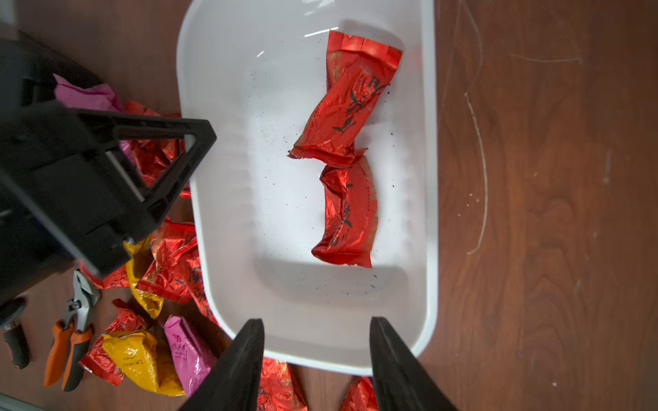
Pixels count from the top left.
In a straight line, how far is the shallow white plastic tub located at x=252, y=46 from the fingertips? Roughly is fine.
=> 21 cm
What's the distance from my viewpoint to the red tea bag located at x=350, y=196? Roughly is fine.
=> 17 cm
how far is the red tea bag located at x=350, y=196 off the gripper centerline, left or right? Roughly is fine.
=> right by 2 cm
